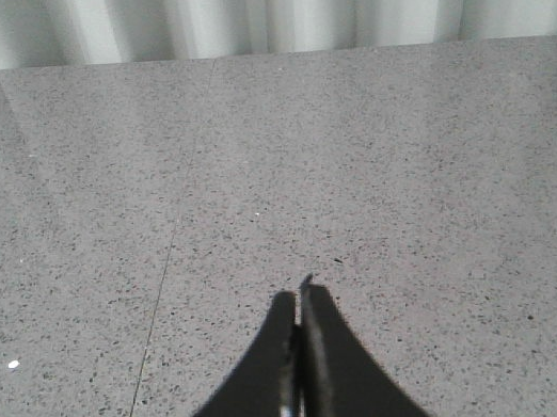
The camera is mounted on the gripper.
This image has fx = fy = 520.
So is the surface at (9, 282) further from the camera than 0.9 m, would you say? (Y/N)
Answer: N.
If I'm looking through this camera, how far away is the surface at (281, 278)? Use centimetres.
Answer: Roughly 36.6 cm.
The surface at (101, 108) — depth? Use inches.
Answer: Roughly 22.3 in.
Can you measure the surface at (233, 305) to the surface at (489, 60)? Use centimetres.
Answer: Roughly 43.7 cm.
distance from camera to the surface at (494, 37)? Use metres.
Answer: Roughly 0.664 m.
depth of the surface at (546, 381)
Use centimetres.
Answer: Roughly 29.7 cm.
